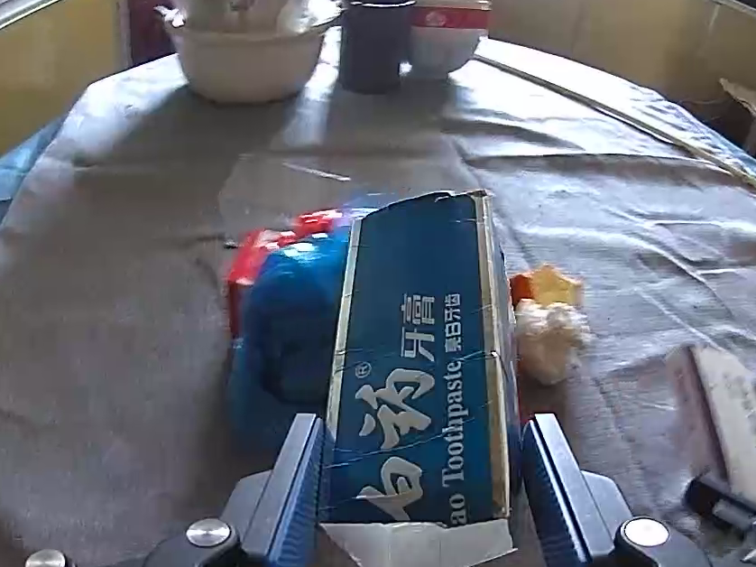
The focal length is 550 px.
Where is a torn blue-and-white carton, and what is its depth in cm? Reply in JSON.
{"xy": [422, 427], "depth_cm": 10.7}
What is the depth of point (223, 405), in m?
0.27
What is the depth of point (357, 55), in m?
0.56
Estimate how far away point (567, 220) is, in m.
0.44
